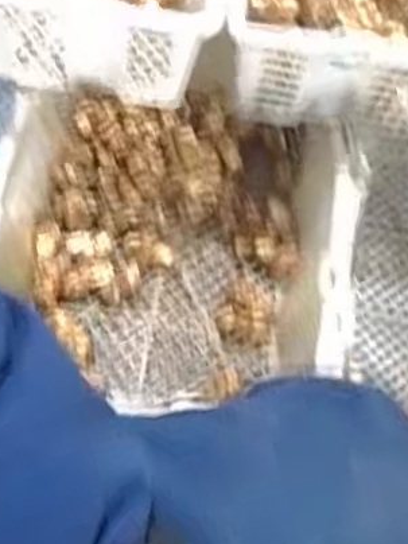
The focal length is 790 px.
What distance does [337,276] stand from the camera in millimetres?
779

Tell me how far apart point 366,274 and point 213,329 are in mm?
198

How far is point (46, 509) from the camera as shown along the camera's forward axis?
1.120ft

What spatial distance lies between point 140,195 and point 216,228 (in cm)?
9.9

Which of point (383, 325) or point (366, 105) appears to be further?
point (383, 325)

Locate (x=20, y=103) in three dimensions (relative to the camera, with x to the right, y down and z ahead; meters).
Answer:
(-0.200, -0.184, 0.840)

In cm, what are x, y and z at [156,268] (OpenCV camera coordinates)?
(-5.4, -0.6, 91.4)

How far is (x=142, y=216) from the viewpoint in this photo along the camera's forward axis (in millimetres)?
943

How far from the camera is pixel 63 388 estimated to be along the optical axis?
377 mm

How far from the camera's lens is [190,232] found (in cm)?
94.8

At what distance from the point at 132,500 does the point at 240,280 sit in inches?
22.94

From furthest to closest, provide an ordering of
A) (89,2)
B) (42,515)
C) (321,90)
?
1. (89,2)
2. (321,90)
3. (42,515)

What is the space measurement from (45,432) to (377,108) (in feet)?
1.827

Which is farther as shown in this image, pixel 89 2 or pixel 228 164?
pixel 228 164

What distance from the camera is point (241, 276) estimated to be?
0.931m

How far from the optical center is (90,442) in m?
0.363

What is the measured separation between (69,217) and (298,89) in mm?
307

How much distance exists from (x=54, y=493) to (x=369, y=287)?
0.666 m

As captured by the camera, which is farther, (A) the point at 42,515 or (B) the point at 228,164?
(B) the point at 228,164

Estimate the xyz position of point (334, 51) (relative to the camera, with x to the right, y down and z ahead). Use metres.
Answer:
(0.121, -0.203, 0.714)

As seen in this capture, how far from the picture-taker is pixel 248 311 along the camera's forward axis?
900mm

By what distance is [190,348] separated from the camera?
90.7cm

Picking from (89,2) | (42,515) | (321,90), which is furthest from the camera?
(89,2)
